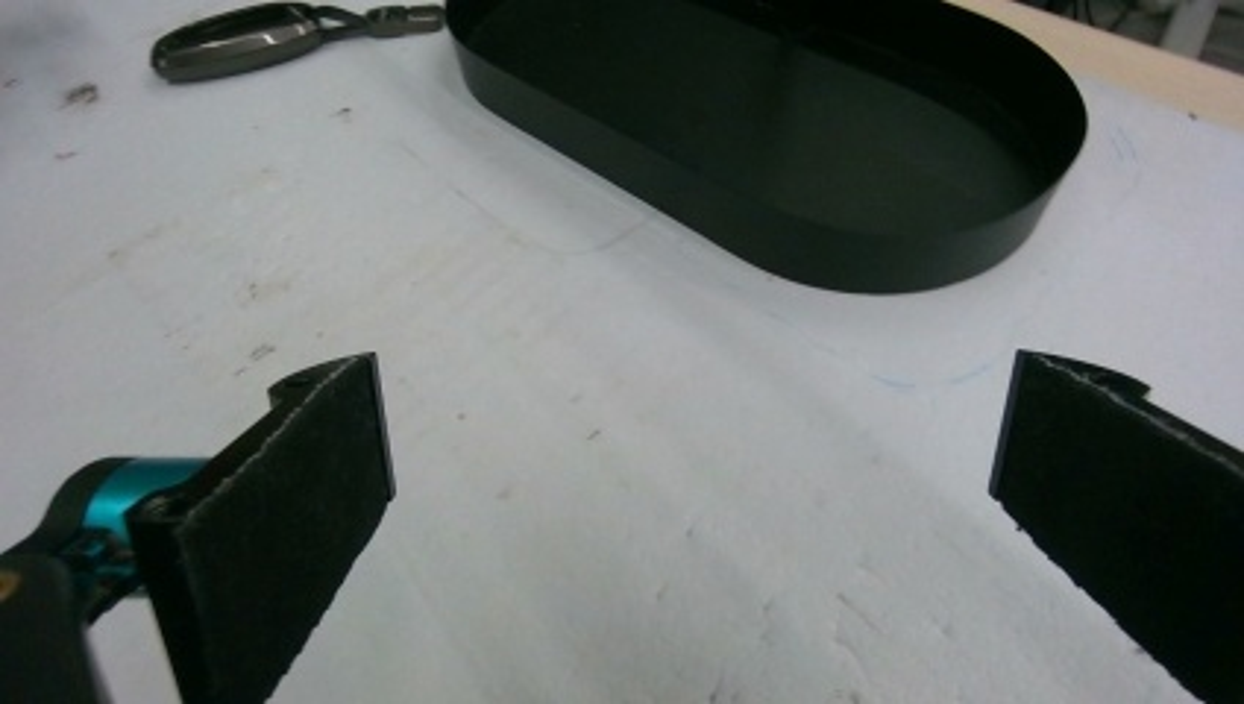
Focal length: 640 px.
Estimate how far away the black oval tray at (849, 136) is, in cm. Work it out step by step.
Physical size: about 20.1 cm
Edges: (555, 146), (1078, 146)
Size in the image = 1078 - 555 = 523 px
Depth = focal length * physical size / size in the image = 640 * 20.1 / 523 = 24.6 cm
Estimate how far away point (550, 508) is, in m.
0.189
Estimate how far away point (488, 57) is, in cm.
32.8
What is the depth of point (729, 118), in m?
0.286
